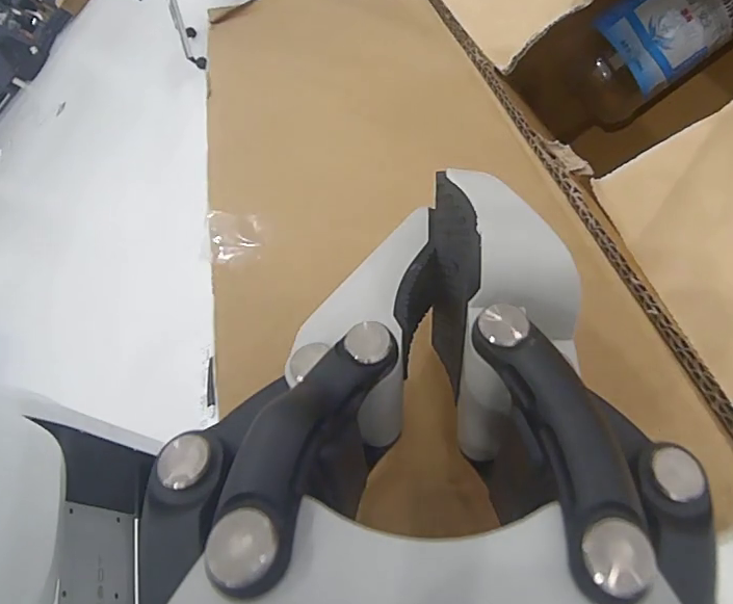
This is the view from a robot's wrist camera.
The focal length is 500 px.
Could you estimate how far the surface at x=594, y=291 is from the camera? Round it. I'd estimate 15cm.
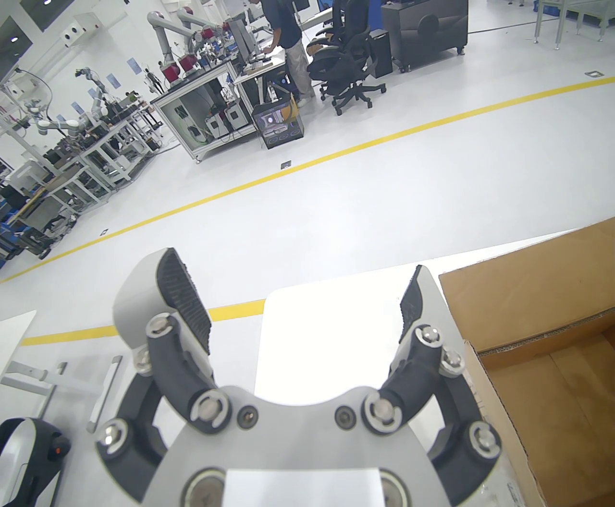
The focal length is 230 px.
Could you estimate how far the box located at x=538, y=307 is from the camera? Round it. I'd estimate 29cm.
